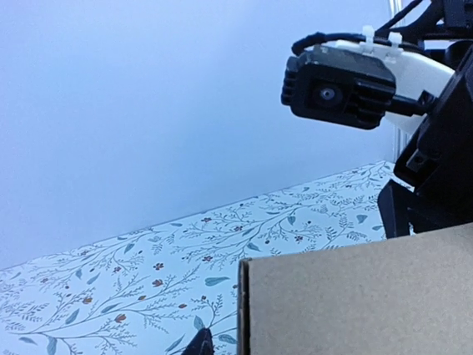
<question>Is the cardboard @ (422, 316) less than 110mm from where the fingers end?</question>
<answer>yes</answer>
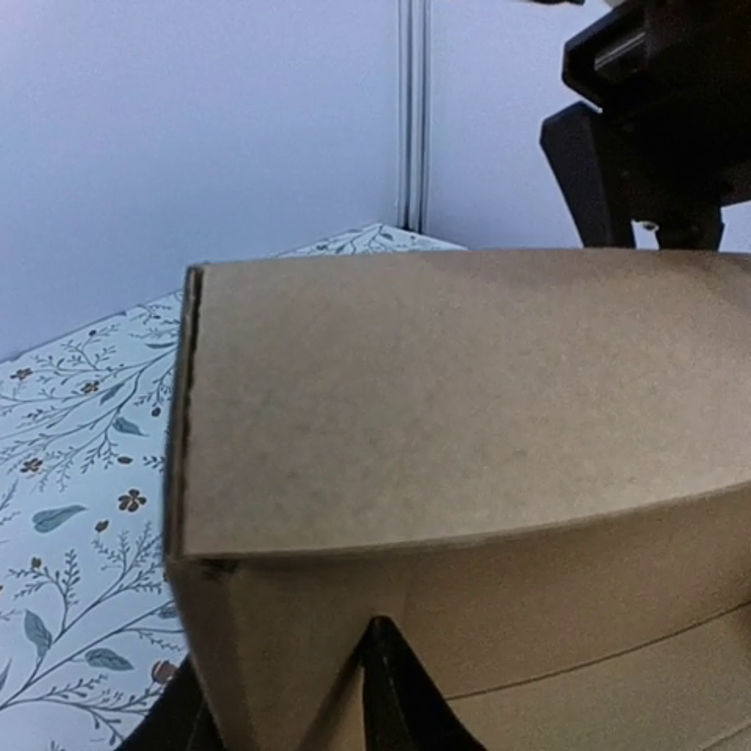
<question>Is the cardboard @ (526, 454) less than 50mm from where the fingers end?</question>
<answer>no</answer>
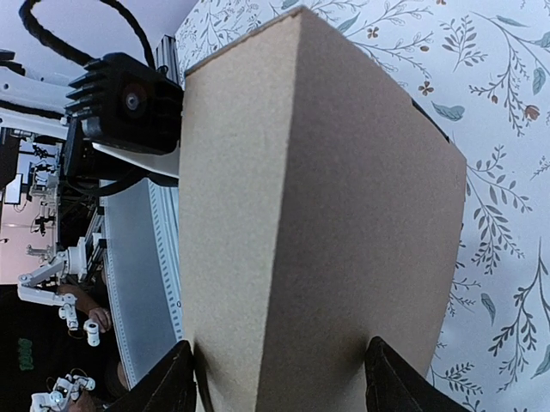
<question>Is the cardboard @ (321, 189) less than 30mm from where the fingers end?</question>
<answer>no</answer>
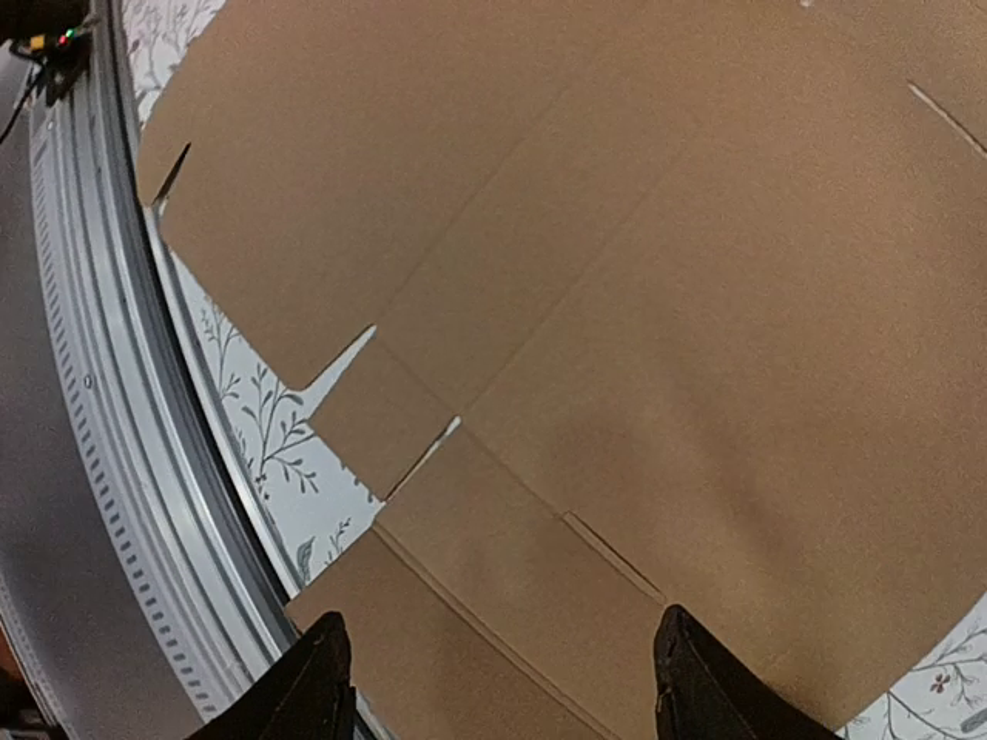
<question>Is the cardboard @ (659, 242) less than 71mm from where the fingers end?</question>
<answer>no</answer>
